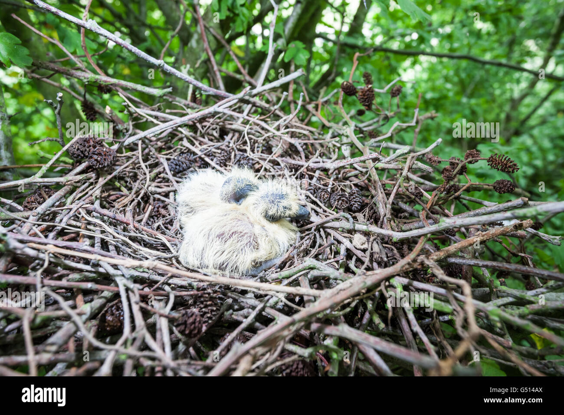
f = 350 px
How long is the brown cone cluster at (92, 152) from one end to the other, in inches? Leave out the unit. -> 1.2
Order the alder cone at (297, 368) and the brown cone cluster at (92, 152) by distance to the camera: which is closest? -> alder cone
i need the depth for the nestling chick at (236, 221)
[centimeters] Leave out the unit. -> 23.3
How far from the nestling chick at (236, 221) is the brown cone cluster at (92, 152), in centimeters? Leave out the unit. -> 10.0
